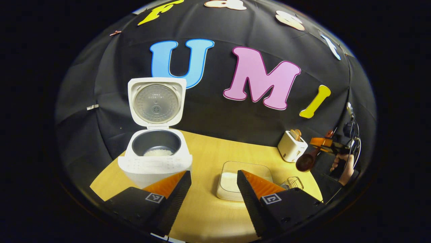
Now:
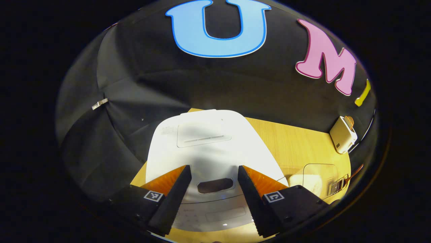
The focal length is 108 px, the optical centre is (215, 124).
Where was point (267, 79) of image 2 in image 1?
[205, 104]
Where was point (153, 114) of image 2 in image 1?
[129, 126]
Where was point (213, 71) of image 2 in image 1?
hidden
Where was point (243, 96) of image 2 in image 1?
[191, 116]
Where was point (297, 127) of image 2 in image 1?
[240, 141]
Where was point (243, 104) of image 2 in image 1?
[192, 122]
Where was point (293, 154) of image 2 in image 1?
[231, 160]
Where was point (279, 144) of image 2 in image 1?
[219, 152]
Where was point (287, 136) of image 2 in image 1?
[228, 147]
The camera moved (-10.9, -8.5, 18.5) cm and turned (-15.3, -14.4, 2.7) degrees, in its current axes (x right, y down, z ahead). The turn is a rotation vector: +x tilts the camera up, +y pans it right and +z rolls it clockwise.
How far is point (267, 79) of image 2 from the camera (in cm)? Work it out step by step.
In image 1: (205, 104)
Lens distortion: too large to triangulate
Estimated depth ≈ 31.0 cm
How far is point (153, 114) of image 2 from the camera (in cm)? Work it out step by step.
In image 1: (129, 126)
Lens distortion: too large to triangulate
Estimated depth ≈ 56.7 cm
